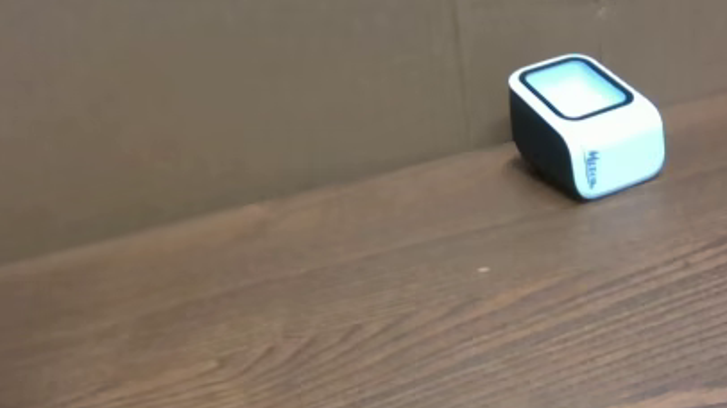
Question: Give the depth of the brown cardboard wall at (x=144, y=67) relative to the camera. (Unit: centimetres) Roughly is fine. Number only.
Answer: 56

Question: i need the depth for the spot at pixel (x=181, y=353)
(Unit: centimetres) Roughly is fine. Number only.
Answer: 40

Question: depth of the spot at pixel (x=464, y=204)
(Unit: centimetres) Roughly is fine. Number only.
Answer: 52

